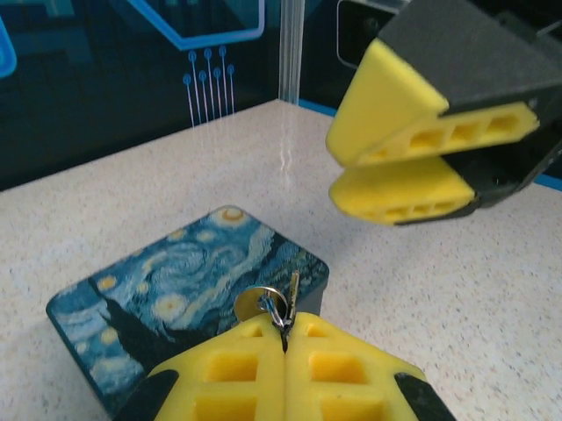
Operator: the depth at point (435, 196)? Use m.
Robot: About 0.152 m from the camera.
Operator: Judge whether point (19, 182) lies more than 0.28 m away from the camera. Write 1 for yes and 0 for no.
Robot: 1
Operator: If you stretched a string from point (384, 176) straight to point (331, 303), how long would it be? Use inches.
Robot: The distance is about 8.1 in.
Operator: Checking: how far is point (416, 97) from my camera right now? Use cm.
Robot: I'd say 9.9 cm.
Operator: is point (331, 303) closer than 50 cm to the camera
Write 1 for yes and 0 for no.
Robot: 1
